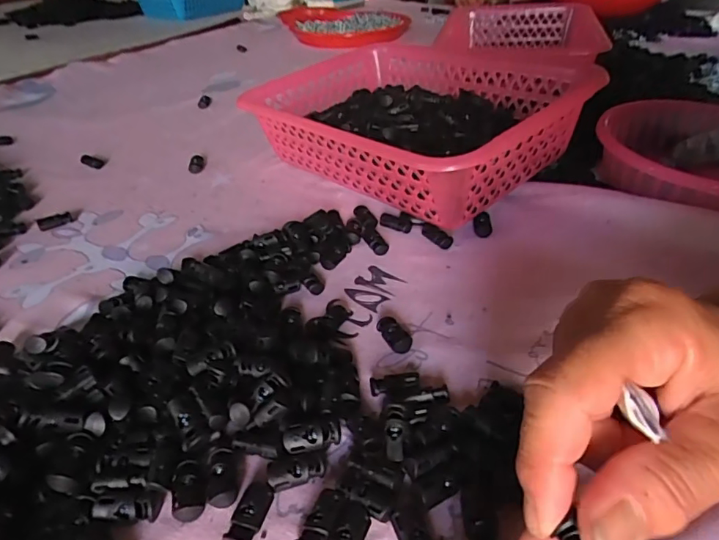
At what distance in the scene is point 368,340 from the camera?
322 mm

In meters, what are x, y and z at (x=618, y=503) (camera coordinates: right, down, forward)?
(0.074, 0.066, 0.143)

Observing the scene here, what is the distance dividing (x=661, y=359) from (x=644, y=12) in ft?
3.129

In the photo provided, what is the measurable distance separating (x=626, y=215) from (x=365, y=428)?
279mm

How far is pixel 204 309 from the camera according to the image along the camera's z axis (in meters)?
0.318

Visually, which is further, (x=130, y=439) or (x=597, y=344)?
(x=130, y=439)

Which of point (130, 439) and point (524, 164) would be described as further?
point (524, 164)

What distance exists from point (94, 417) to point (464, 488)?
0.187 m

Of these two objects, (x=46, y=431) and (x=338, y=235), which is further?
(x=338, y=235)

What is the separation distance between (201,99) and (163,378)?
52.9 centimetres

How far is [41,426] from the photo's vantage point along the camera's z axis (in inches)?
9.56

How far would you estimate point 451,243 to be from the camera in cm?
39.9

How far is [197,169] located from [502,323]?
1.186ft

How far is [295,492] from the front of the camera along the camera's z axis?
0.240 metres

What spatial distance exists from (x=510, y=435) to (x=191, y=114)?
590mm

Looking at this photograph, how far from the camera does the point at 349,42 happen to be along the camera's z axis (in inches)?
36.93

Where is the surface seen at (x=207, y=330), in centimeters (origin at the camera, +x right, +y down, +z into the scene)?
(-9.4, 3.7, 30.9)

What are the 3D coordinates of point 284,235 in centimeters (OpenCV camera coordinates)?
(-5.8, -2.7, 39.3)

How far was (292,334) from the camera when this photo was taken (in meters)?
0.313

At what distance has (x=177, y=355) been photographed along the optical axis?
0.936 feet

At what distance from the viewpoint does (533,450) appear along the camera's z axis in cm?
15.5

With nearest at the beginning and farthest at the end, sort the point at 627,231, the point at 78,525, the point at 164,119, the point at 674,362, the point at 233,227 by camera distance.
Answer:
1. the point at 674,362
2. the point at 78,525
3. the point at 627,231
4. the point at 233,227
5. the point at 164,119

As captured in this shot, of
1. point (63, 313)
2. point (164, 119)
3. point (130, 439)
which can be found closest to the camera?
point (130, 439)
